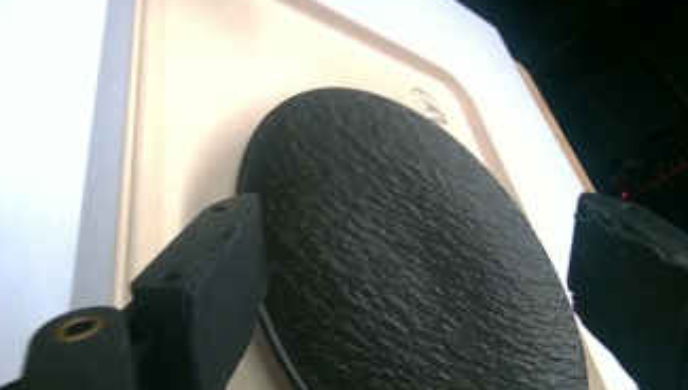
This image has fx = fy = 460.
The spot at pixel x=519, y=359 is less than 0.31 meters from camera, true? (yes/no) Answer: Yes.
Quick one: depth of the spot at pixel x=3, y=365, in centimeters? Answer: It's roughly 12.5 centimeters from the lens.
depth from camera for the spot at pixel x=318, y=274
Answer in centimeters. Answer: I'd estimate 17.9 centimeters.
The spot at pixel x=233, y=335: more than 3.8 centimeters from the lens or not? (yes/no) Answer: Yes.
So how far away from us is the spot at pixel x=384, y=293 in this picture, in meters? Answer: Its depth is about 0.196 meters.
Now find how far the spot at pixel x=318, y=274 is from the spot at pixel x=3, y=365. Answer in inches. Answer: My estimate is 3.8 inches.
